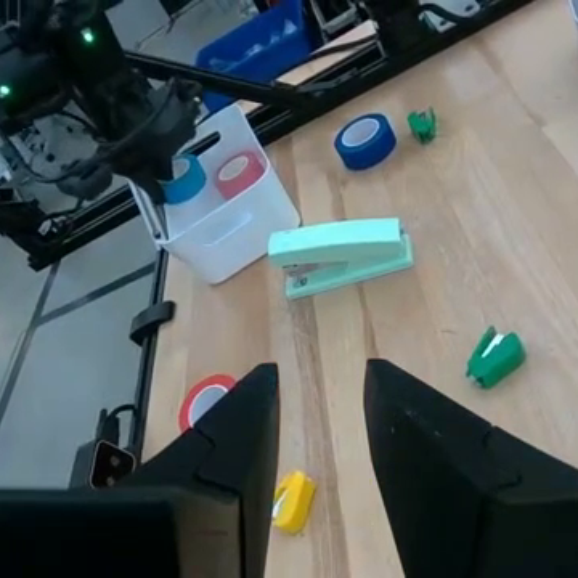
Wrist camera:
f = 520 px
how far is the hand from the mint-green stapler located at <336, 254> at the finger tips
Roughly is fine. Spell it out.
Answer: thirty-three centimetres
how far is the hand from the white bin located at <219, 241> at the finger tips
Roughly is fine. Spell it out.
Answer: forty-two centimetres
